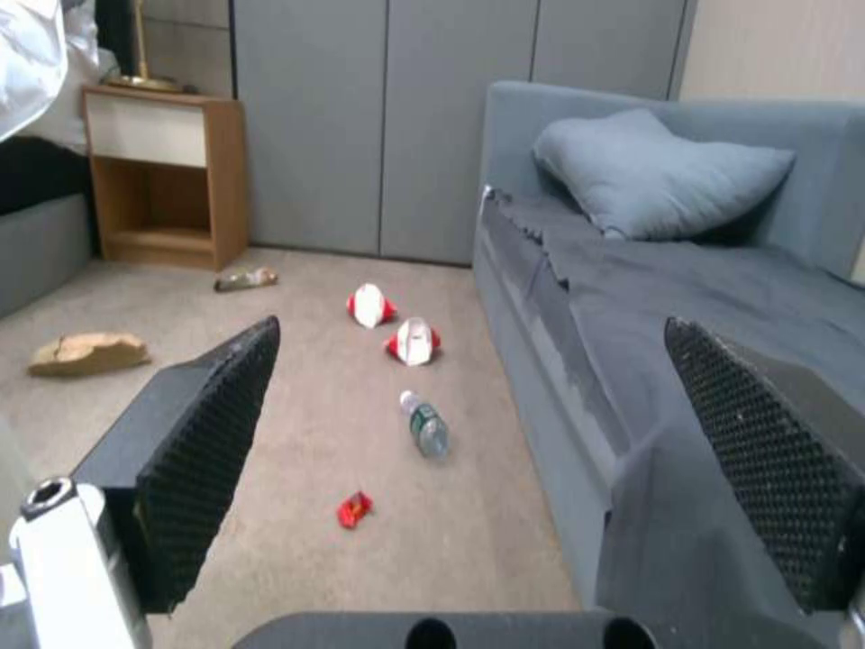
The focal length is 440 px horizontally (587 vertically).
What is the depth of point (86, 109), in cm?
133.3
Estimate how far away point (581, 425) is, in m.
0.582
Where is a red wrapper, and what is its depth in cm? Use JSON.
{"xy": [352, 510], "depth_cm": 69.8}
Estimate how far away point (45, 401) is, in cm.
85.6
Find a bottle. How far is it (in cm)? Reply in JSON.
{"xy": [428, 426], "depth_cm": 81.7}
